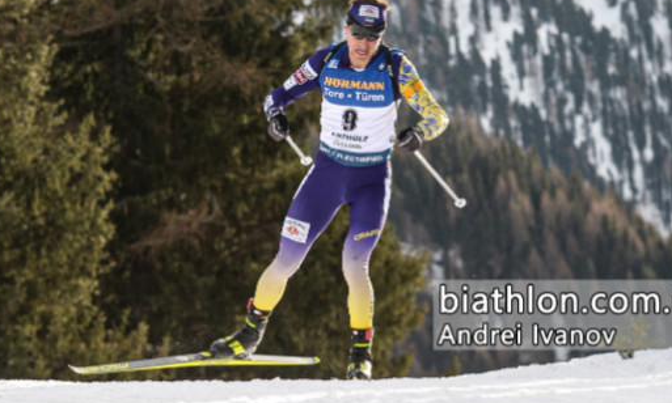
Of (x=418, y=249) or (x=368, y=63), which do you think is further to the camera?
(x=418, y=249)

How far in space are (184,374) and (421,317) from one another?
626 centimetres

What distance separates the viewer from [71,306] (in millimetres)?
31746

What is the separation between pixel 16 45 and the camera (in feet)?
110

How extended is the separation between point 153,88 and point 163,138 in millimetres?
870

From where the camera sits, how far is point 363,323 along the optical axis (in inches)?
602

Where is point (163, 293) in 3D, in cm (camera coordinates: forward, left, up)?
(3869, 285, -152)

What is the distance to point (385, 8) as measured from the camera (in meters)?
14.1

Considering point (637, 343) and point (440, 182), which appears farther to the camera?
point (637, 343)

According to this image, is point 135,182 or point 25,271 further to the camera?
point 135,182

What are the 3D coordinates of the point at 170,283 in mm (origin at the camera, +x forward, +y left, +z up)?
(38817, 2726, -1352)

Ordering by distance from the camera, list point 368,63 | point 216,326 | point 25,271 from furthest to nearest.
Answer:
point 216,326 → point 25,271 → point 368,63

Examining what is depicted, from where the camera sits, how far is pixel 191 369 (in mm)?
37943

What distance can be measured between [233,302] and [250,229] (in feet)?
7.09

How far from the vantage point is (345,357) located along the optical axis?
39.2 meters

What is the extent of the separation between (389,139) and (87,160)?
1949cm

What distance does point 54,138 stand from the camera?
3350 cm

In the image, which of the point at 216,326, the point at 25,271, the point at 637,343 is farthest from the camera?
the point at 216,326

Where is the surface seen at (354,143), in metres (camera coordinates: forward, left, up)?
(14.37, -0.11, 0.36)

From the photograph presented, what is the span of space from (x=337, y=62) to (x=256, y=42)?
2567 centimetres

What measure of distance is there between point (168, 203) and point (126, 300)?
5.80 feet

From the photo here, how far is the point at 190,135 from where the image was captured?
133ft

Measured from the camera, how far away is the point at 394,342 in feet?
137
